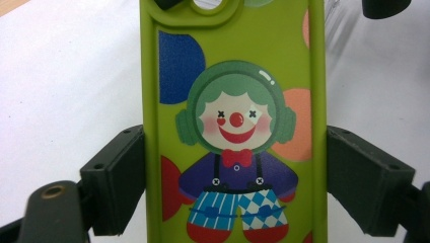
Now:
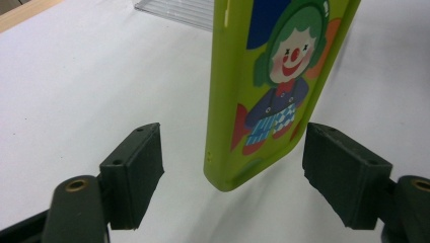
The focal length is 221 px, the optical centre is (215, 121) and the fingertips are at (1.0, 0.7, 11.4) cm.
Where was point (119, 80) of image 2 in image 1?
[112, 66]
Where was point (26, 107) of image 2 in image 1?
[22, 91]
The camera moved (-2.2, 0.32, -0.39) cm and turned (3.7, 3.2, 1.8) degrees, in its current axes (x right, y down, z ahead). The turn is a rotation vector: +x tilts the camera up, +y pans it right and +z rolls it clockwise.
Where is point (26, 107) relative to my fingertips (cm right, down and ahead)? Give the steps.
Match in image 1: (22, 91)
Lens distortion: small
Corrected for the turn = (22, 91) rotated by (-3.7, -3.2, -1.8) degrees = (0, 111)
Shift in x = 0 − 26 = -26 px
Pixels from centre = 0 − 215 = -215 px
Depth = (focal length × move right − pixels from centre × move ahead) ÷ shift = (221 × (-2.2) − (-215) × (-0.39)) ÷ (-26) = (-486.2 − 83.85) ÷ (-26) = -570.05 ÷ (-26) = 21.9 cm
Right of the camera ≈ -18.9 cm
Down from the camera ≈ -1.4 cm
Offset = (right, down, depth) − fingertips = (-18.9, -1.4, 21.9) − (1.0, 0.7, 11.4) = (-19.9, -2.1, 10.5) cm
If I closed now, would that point be between the fingertips? no
